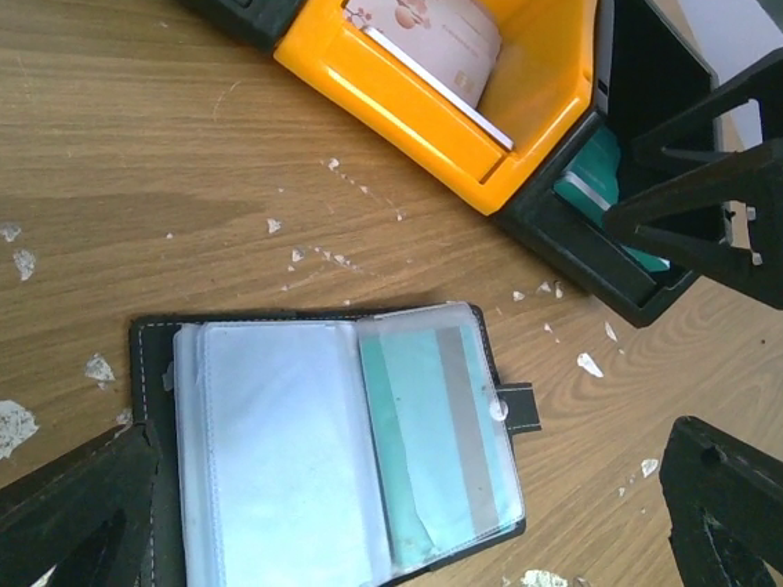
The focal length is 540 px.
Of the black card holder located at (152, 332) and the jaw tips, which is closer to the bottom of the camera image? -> The jaw tips
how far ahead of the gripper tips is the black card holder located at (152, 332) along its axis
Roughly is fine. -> 8 cm
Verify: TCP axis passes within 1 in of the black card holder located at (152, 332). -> No
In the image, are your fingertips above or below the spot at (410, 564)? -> Above
